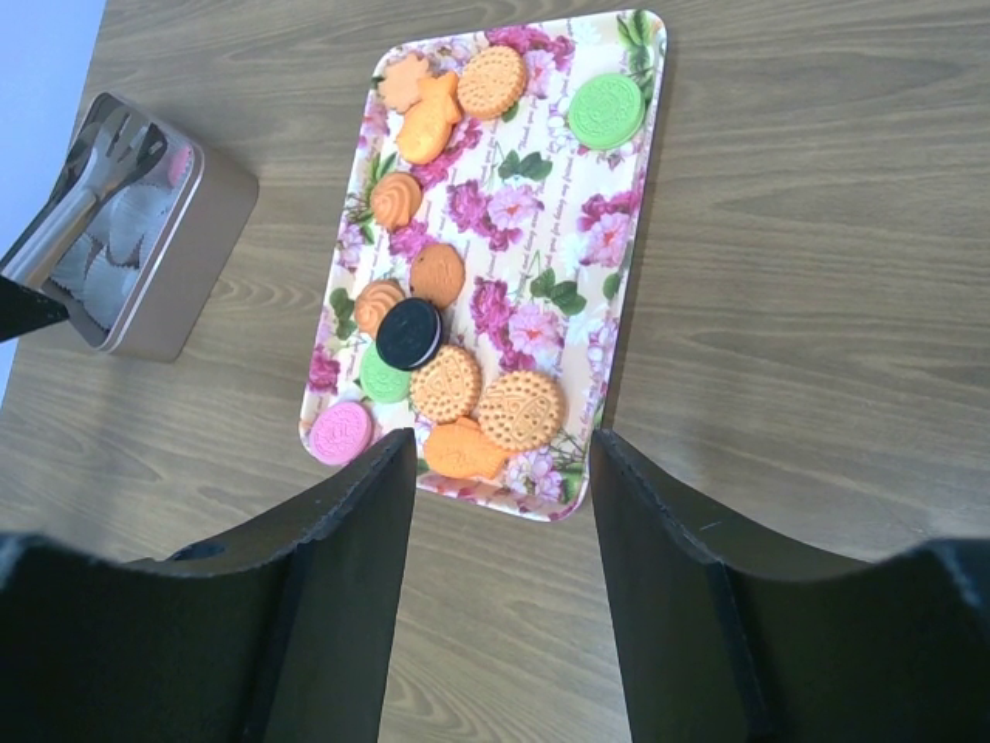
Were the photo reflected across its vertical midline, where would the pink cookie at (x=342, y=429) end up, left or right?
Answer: right
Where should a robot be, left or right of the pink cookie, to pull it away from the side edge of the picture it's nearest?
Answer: right
